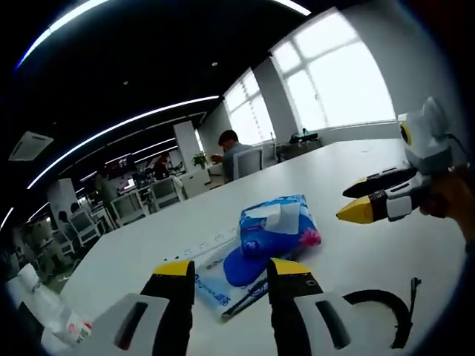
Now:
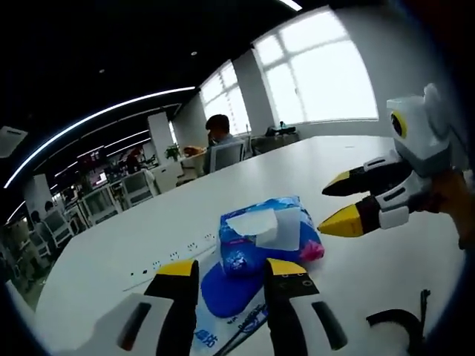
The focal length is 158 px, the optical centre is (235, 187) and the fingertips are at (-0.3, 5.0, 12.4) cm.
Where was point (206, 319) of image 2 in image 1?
[224, 287]
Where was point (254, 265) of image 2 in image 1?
[264, 245]
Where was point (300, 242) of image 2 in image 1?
[299, 230]
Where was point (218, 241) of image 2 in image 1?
[238, 229]
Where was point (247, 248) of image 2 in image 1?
[260, 233]
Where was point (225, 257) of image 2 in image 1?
[244, 239]
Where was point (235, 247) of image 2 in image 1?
[251, 232]
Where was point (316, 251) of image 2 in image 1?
[314, 237]
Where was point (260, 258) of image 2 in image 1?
[269, 240]
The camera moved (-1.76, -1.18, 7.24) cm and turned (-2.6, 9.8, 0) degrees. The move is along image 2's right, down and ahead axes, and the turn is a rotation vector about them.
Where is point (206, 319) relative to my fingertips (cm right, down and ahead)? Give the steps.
Match in image 1: (224, 287)
Lens distortion: too large to triangulate
Depth: about 13.5 cm
Right of the camera: about -3.4 cm
Down from the camera: about 15.6 cm
From the fingertips = (right, down, depth) - fingertips = (-3.4, 15.6, 13.5) - (-0.3, 5.0, 12.4) = (-3.1, 10.6, 1.1) cm
Between the fingers? no
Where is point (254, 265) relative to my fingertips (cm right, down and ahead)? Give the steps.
Match in image 1: (264, 245)
Lens distortion: too large to triangulate
Depth: about 17.6 cm
Right of the camera: about 2.3 cm
Down from the camera: about 9.6 cm
From the fingertips = (right, down, depth) - fingertips = (2.3, 9.6, 17.6) - (-0.3, 5.0, 12.4) = (2.6, 4.6, 5.2) cm
Between the fingers? no
